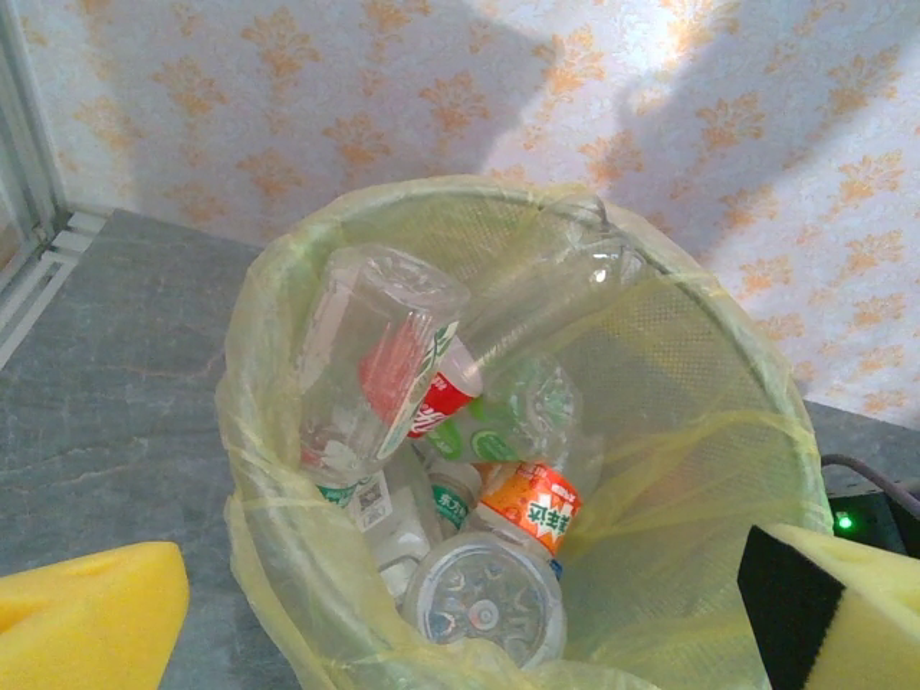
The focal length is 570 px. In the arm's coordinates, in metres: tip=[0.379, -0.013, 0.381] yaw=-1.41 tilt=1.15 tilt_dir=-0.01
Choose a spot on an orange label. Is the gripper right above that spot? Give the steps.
Orange label: at (529, 506)
Where the gripper would land: (356, 651)
Gap right in the picture ≈ 0.122 m
Gap up in the picture ≈ 0.108 m
Picture right, in the arm's axes = (cos(yaw), sin(yaw)) = (cos(-1.41), sin(-1.41)) = (0.160, -0.987)
Picture up, in the arm's axes = (-sin(yaw), cos(yaw)) = (0.987, 0.160)
Move = gap right · picture right + gap up · picture up = 0.122 · (0.160, -0.987) + 0.108 · (0.987, 0.160) = (0.126, -0.103) m
Goal = tip + move = (0.379, -0.013) + (0.126, -0.103) = (0.505, -0.116) m
Distance to move = √(0.126² + (-0.103)²) = 0.163 m
Lined up (within 0.02 m)? 0.163 ≥ 0.02, so no
